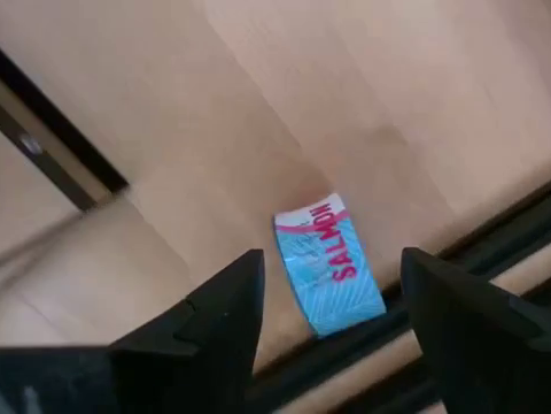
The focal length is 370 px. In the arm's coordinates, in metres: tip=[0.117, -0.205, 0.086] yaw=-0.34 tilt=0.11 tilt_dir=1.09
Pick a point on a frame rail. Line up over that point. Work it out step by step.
Frame rail: pixel (506, 235)
Spot straight below the gripper: (316, 202)
Gap right in the picture ≈ 0.103 m
Gap up in the picture ≈ -0.020 m
Picture right, in the arm's axes = (cos(yaw), sin(yaw)) = (cos(-0.34), sin(-0.34)) = (0.943, -0.333)
Picture up, in the arm's axes = (-sin(yaw), cos(yaw)) = (0.333, 0.943)
Move = gap right × picture right + gap up × picture up = 0.103 × (0.943, -0.333) + (-0.020) × (0.333, 0.943) = (0.090, -0.053) m
New position = tip + move = (0.117, -0.205) + (0.090, -0.053) = (0.207, -0.258) m
Distance to move = √(0.090² + (-0.053)²) = 0.104 m
Already lined up (within 0.02 m)? 0.104 ≥ 0.02, so no
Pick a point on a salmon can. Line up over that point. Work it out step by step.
Salmon can: pixel (327, 276)
Spot straight below the gripper: (316, 202)
Gap right in the picture ≈ 0.005 m
Gap up in the picture ≈ -0.028 m
Picture right, in the arm's axes = (cos(yaw), sin(yaw)) = (cos(-0.34), sin(-0.34)) = (0.943, -0.333)
Picture up, in the arm's axes = (-sin(yaw), cos(yaw)) = (0.333, 0.943)
Move = gap right × picture right + gap up × picture up = 0.005 × (0.943, -0.333) + (-0.028) × (0.333, 0.943) = (-0.005, -0.028) m
New position = tip + move = (0.117, -0.205) + (-0.005, -0.028) = (0.112, -0.233) m
Distance to move = √((-0.005)² + (-0.028)²) = 0.028 m
Already lined up (within 0.02 m)? 0.028 ≥ 0.02, so no
